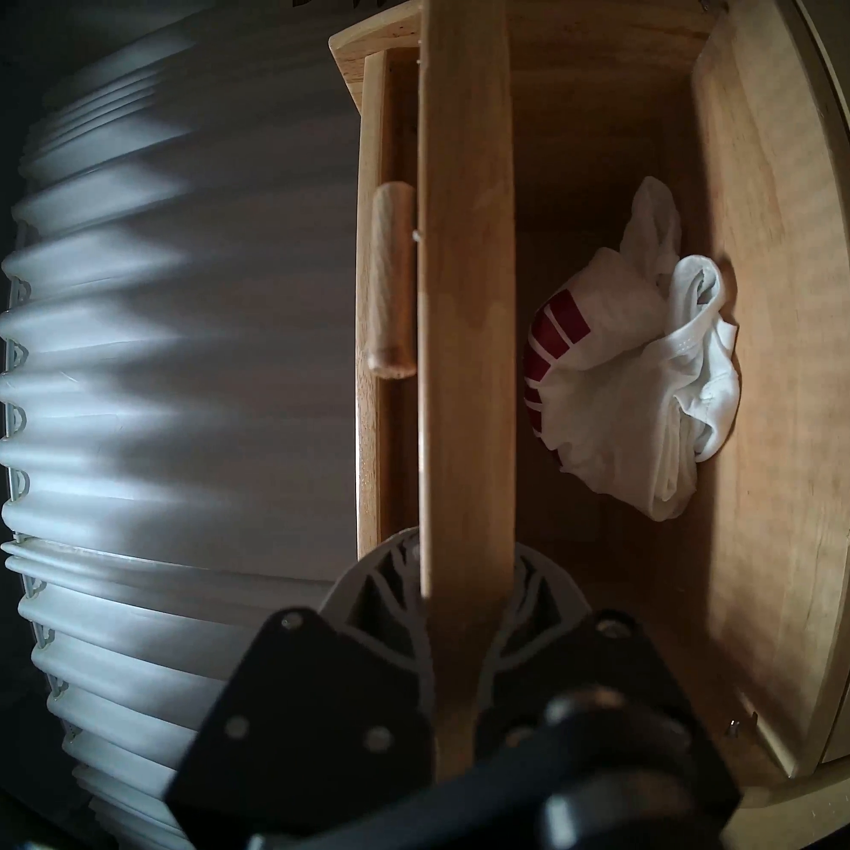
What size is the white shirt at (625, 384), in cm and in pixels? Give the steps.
Actual span ≈ 16.3 cm
Edges: (572, 475), (702, 256)
Apparent span = √((702 - 572)² + (475 - 256)²) = 255 px
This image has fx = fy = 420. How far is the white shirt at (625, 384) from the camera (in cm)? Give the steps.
Depth = focal length × actual span / apparent span = 420 × 16.3 / 255 = 26.8 cm
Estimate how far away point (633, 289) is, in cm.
26.7
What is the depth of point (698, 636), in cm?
24.3
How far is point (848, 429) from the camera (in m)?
0.129
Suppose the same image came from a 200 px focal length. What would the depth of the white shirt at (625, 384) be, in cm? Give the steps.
Depth = focal length × actual span / apparent span = 200 × 16.3 / 255 = 12.8 cm
